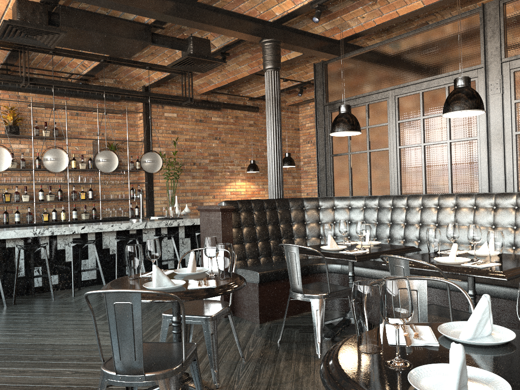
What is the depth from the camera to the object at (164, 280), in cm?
249.3
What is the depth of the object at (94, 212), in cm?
854.3
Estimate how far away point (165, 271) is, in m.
2.917
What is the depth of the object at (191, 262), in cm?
293.2
